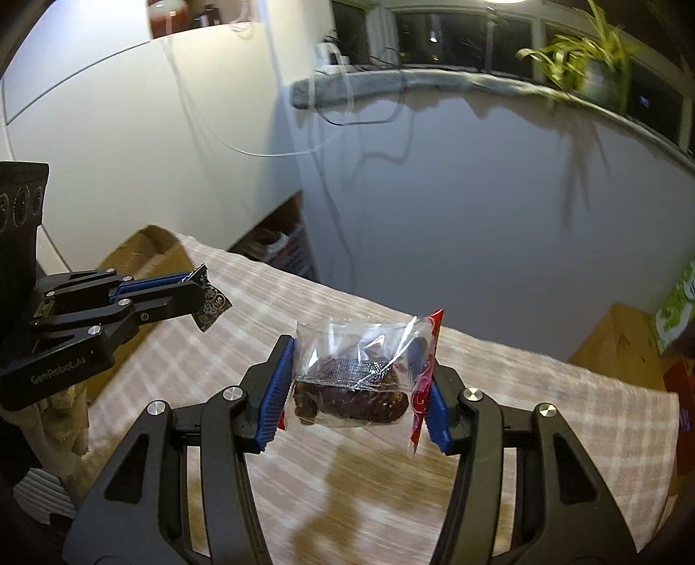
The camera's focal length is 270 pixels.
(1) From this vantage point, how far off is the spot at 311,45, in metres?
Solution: 0.573
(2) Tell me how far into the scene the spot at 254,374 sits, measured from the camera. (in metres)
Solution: 0.085
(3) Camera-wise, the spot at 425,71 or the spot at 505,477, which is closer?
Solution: spot at 505,477
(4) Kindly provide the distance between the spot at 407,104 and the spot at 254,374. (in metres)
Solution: 0.565
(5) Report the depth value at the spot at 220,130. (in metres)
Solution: 0.473
